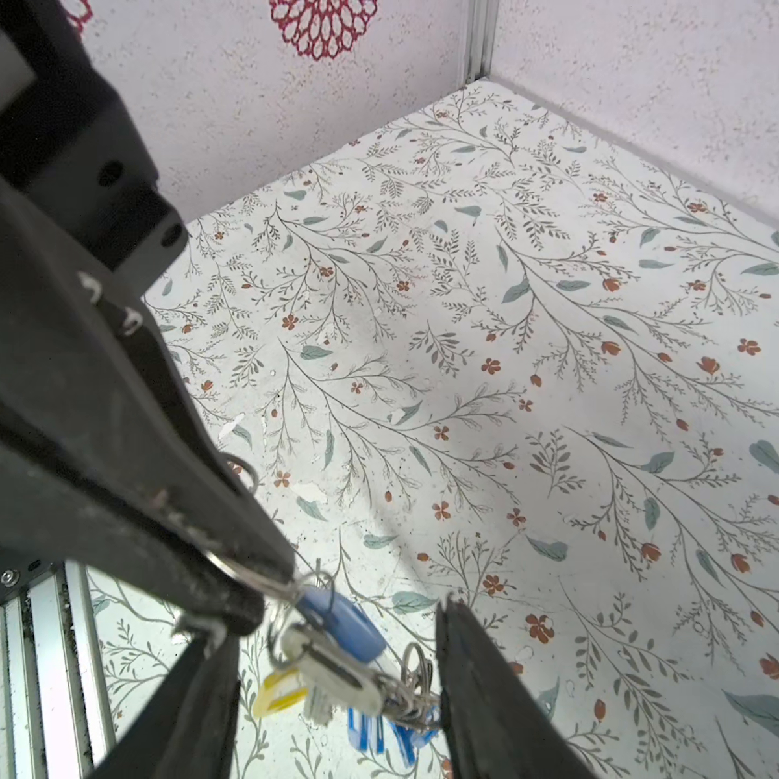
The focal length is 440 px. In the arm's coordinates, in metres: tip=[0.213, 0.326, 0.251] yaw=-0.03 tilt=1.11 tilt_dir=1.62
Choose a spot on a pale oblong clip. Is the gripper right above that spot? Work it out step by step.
Pale oblong clip: pixel (331, 667)
Spot straight below the gripper: (340, 629)
Gap right in the image ≈ -0.002 m
Gap up in the image ≈ -0.007 m
Image right, in the arm's axes = (cos(yaw), sin(yaw)) = (cos(-0.03), sin(-0.03)) = (1.000, -0.030)
Image up, in the arm's axes = (-sin(yaw), cos(yaw)) = (0.030, 1.000)
Move = gap right * image right + gap up * image up = -0.002 * (1.000, -0.030) + (-0.007) * (0.030, 1.000) = (-0.002, -0.007) m
New position = tip + move = (0.213, 0.326) + (-0.002, -0.007) = (0.211, 0.319) m
Distance to move = sqrt((-0.002)^2 + (-0.007)^2) = 0.007 m
Lined up (within 0.02 m)? 0.007 < 0.02, so yes
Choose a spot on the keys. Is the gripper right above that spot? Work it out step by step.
Keys: pixel (340, 624)
Spot straight below the gripper: (340, 629)
Gap right in the image ≈ 0.000 m
Gap up in the image ≈ 0.001 m
Image right, in the arm's axes = (cos(yaw), sin(yaw)) = (cos(-0.03), sin(-0.03)) = (1.000, -0.030)
Image up, in the arm's axes = (-sin(yaw), cos(yaw)) = (0.030, 1.000)
Move = gap right * image right + gap up * image up = 0.000 * (1.000, -0.030) + 0.001 * (0.030, 1.000) = (0.000, 0.001) m
New position = tip + move = (0.213, 0.326) + (0.000, 0.001) = (0.213, 0.327) m
Distance to move = sqrt(0.000^2 + 0.001^2) = 0.001 m
Lined up (within 0.02 m)? 0.001 < 0.02, so yes
